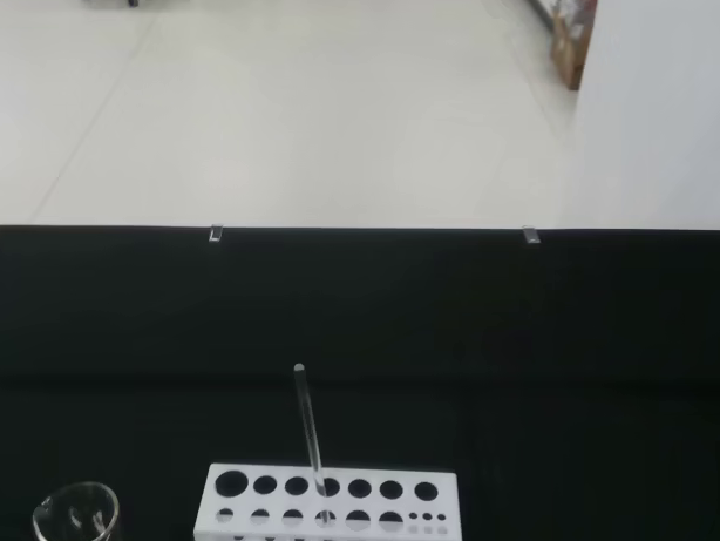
- rod (x, y): <308, 431>
- 3D distance between the spot at <477, 258> and the rack at <327, 506> (cm): 53.7
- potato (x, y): Not found.
- estimated depth of the spot at <303, 83> (cm): 320.5
